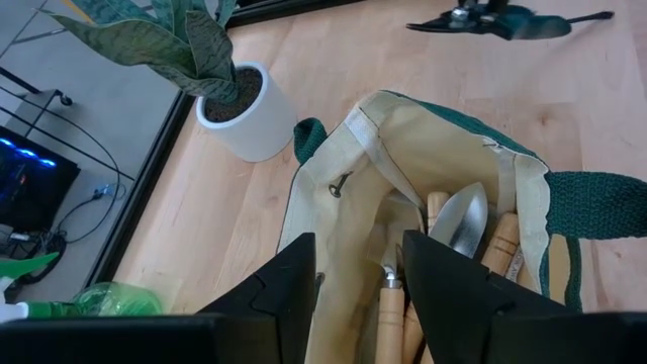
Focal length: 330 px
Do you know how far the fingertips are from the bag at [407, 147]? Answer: ~13.0cm
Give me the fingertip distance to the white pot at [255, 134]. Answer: ~27.5cm
